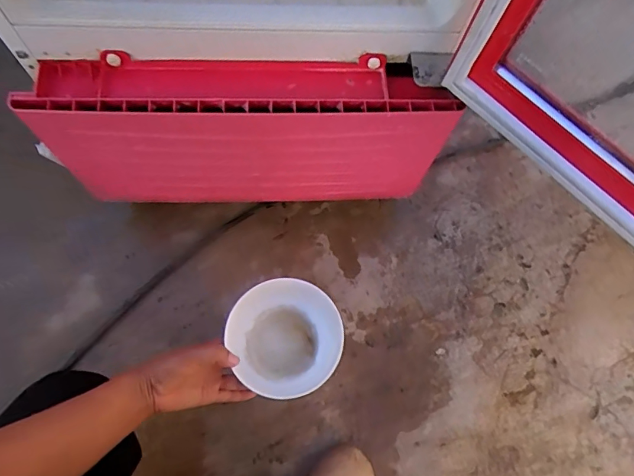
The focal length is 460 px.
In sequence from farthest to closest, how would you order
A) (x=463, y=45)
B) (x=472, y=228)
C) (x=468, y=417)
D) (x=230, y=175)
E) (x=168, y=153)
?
(x=472, y=228) > (x=468, y=417) > (x=230, y=175) > (x=168, y=153) > (x=463, y=45)

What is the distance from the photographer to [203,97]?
0.539 m

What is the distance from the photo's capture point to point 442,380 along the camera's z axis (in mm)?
765

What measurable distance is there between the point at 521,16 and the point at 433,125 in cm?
18.1

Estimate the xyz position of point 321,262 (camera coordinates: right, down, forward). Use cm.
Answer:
(0.8, 4.3, 80.7)

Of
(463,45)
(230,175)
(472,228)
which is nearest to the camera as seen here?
(463,45)

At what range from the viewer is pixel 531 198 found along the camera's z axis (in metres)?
0.887

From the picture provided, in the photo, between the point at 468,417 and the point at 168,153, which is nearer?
the point at 168,153

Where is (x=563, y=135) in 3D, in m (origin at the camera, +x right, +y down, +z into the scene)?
(0.270, -0.112, 0.503)

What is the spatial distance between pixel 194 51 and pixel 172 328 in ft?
1.465

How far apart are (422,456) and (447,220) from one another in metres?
0.409

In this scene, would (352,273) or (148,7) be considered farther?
(352,273)

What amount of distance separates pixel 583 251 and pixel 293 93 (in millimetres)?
642

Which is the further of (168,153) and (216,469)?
(216,469)

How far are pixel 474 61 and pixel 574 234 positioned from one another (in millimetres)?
536

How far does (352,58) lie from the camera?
0.563 meters

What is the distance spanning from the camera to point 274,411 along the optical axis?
723 millimetres

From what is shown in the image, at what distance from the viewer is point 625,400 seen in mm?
772

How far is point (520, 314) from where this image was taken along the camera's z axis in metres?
0.810

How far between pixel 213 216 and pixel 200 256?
0.083 m

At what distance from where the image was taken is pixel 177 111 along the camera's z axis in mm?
531

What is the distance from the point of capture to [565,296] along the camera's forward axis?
82.7 cm

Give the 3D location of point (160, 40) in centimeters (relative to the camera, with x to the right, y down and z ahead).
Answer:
(-17.3, -21.8, 50.9)
